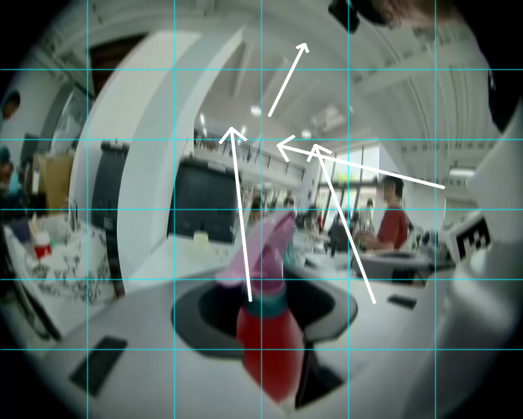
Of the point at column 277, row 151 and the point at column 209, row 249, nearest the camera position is the point at column 209, row 249.
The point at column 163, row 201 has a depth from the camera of 57.4 centimetres.
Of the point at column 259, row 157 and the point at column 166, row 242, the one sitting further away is the point at column 259, row 157.
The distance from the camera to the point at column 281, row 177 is 665.8 centimetres.
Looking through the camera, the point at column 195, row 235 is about 66.4 centimetres away.
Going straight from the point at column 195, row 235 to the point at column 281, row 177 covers 644.5 centimetres.
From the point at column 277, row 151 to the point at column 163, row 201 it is 662.2 centimetres.
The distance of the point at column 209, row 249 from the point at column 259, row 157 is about 620.9 centimetres.
